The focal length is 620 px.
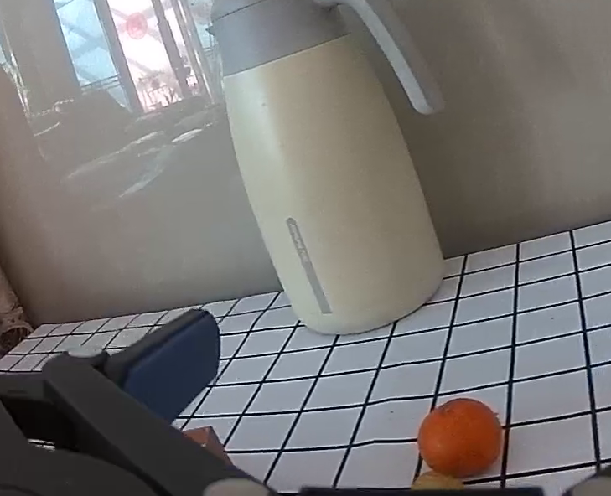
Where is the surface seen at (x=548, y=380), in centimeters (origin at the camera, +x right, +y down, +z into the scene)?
(13.8, 8.0, 34.0)

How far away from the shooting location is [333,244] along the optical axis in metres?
0.46

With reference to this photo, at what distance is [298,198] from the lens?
17.77 inches

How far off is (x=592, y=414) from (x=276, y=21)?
324 mm

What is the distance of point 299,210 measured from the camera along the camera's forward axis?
17.87 inches

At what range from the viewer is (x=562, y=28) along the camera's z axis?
18.15 inches

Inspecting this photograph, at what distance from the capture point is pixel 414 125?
1.766 ft

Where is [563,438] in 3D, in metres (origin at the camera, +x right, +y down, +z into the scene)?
(0.127, 0.101, 0.291)

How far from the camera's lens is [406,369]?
412mm

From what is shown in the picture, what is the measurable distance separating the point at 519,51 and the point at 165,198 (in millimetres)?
395

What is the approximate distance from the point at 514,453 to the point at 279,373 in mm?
213

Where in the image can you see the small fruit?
(436, 479)

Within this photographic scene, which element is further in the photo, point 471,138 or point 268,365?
point 471,138

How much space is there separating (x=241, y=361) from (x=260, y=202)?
136 mm

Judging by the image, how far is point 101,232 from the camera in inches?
28.56

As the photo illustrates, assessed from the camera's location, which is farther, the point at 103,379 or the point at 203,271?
the point at 203,271

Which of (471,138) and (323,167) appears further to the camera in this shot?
(471,138)

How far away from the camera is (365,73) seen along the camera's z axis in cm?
44.4
